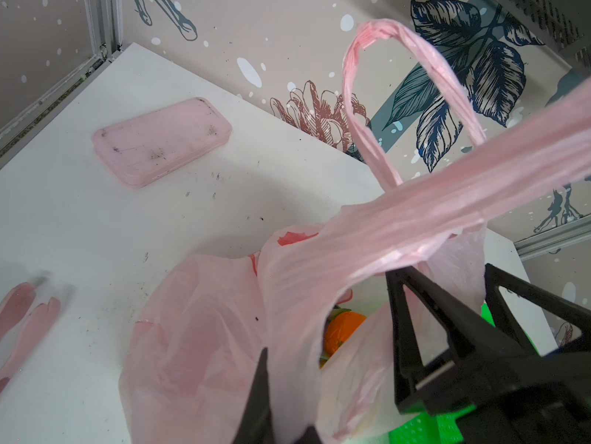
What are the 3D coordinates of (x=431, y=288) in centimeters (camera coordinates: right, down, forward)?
(7.4, 3.4, 14.5)

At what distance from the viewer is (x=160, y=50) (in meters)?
0.478

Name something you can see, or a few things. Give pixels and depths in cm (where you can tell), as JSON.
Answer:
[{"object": "broad band", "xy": [495, 154]}, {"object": "orange ball", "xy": [344, 330]}, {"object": "flat pink case", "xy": [163, 139], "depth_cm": 35.3}]

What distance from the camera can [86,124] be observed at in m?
0.337

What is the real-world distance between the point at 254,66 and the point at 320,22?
144 mm

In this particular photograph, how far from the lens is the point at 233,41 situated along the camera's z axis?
0.465 m

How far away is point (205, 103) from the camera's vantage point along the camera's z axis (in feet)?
1.412

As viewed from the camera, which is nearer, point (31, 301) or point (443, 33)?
point (31, 301)

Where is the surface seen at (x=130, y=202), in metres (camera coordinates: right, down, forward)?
(-0.227, -0.025, 0.321)

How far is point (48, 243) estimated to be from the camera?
0.257 meters

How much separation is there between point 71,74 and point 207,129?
11.03 inches

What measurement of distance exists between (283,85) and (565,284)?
0.895m

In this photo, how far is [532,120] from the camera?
0.070 metres

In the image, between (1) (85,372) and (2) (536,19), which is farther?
(2) (536,19)

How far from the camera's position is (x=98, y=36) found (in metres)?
0.432

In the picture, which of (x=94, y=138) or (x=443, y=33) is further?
(x=443, y=33)

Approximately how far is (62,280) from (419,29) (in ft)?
2.053

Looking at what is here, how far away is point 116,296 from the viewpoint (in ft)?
0.881
